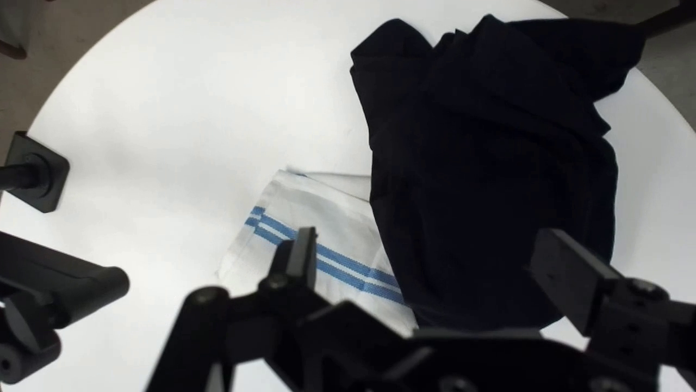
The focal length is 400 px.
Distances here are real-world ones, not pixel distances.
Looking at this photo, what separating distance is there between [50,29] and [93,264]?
1470mm

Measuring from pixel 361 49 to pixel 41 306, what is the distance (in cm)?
32.9

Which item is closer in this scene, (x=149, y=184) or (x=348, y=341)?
(x=348, y=341)

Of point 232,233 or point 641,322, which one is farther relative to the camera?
point 232,233

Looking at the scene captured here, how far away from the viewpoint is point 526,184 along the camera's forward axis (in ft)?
1.01

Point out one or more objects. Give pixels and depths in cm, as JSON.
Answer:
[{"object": "worktop", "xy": [190, 109], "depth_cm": 45.9}, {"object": "striped towel", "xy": [342, 234], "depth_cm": 40.8}, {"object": "black cloth", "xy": [489, 164], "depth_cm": 31.2}]

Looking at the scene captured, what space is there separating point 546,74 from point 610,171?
0.286 feet

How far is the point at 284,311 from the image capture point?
10.4 cm

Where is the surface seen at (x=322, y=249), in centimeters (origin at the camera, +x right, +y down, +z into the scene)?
(-2.7, 5.3, 40.6)

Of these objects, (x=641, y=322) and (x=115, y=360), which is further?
(x=115, y=360)

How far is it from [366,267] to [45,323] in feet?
0.83

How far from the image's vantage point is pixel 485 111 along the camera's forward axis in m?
0.30

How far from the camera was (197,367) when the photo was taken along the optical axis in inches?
3.25

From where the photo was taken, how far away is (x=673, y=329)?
4.40 inches

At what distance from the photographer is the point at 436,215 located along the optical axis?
12.99 inches

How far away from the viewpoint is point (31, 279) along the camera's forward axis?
0.833 feet

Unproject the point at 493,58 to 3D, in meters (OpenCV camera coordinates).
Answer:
(0.107, -0.103, 0.295)

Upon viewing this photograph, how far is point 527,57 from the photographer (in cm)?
30.0
